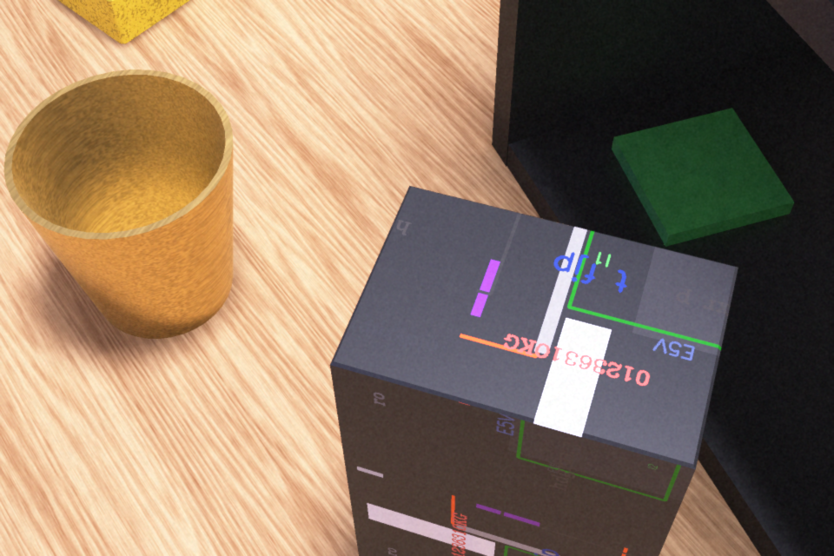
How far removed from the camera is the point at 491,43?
600 mm

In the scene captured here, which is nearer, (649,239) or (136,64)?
(649,239)

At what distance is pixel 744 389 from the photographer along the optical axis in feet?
1.495

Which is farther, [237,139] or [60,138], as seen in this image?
[237,139]

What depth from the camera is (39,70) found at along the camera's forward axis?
593mm

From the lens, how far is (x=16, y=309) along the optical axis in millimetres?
504

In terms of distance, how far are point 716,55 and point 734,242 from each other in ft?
0.353

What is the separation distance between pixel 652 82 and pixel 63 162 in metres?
0.279

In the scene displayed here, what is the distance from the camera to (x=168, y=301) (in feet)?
1.524

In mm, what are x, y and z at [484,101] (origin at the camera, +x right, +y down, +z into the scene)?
(35, -91, 575)

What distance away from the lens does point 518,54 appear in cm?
49.0

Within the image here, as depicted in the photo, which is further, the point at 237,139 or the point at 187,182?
the point at 237,139

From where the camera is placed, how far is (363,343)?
0.283 metres

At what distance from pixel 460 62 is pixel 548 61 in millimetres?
99

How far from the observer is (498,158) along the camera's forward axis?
55.2 centimetres

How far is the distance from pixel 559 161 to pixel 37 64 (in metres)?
0.285

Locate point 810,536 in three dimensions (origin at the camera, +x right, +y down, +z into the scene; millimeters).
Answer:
(148, 97, 419)
